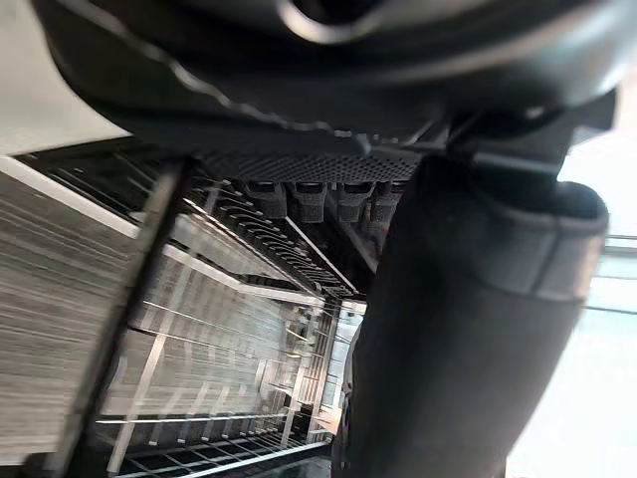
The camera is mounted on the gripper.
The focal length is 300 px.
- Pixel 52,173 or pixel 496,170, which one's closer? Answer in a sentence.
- In the comparison between pixel 496,170 and pixel 52,173, the closer to the camera is pixel 496,170.
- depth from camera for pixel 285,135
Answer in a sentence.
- Pixel 285,135 lies at roughly 0.055 meters from the camera.
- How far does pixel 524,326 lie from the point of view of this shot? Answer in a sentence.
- Relative to the camera, pixel 524,326 sits at a depth of 0.047 meters.
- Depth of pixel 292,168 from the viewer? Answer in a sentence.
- Relative to the camera, pixel 292,168 sits at a depth of 0.082 meters.
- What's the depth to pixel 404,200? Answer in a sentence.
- Seen from the camera, pixel 404,200 lies at a depth of 0.060 meters.
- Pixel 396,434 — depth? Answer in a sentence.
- Along the camera's viewing axis, pixel 396,434 is 0.060 meters out.
